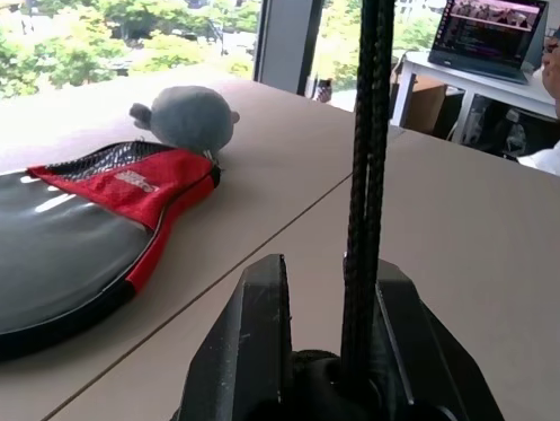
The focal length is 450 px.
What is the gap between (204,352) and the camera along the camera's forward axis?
7.0 cm

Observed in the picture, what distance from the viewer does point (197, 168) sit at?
0.39 meters

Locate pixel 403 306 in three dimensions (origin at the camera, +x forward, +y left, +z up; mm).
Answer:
(73, -20, -16)

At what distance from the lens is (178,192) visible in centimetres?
35.6

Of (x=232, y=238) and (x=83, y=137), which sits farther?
(x=83, y=137)

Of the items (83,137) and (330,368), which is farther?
(83,137)

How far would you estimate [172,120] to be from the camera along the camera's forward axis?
1.412 ft

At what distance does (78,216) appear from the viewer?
0.31m

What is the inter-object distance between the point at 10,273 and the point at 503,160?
1.937ft

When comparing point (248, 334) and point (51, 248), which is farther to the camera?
point (51, 248)

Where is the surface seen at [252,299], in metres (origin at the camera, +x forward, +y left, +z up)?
(0.076, 0.005, -0.015)

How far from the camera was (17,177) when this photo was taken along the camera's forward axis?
13.60 inches

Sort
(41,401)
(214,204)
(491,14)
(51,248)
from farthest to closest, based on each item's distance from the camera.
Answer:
(491,14) → (214,204) → (51,248) → (41,401)

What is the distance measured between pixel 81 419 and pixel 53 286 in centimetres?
8.7

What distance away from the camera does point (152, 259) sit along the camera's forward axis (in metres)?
0.29

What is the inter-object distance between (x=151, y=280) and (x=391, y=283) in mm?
232

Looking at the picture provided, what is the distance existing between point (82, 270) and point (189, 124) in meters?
0.21

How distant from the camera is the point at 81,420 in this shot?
19.3cm

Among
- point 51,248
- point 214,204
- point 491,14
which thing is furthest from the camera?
point 491,14

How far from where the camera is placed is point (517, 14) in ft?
4.56

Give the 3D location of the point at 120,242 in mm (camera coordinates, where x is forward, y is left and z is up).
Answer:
(295, 107, -21)

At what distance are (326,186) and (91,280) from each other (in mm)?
247
